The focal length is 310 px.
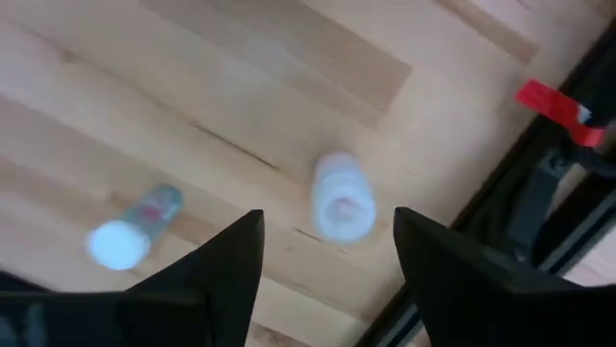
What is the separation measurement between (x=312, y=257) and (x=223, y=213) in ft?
0.235

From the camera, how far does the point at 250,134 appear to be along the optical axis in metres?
0.203

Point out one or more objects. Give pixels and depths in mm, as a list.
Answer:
- red clamp (549, 101): 169 mm

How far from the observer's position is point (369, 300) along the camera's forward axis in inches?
9.43

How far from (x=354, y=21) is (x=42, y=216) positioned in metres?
0.267

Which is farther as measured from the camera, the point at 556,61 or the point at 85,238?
the point at 85,238

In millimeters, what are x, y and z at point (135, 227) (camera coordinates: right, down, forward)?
(-91, 30, 168)

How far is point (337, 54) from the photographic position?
18.2 cm

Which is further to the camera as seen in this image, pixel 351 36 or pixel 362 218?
pixel 351 36

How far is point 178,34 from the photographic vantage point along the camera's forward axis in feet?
0.610

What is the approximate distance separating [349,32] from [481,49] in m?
0.074

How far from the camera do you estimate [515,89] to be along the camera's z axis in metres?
0.179

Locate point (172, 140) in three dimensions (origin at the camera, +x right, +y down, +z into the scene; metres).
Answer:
(-0.089, -0.021, 0.209)

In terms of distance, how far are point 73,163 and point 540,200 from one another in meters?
0.298

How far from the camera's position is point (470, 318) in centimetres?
6.7

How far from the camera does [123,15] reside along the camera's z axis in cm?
18.5

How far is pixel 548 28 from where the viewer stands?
0.546ft

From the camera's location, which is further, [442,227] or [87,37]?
[87,37]
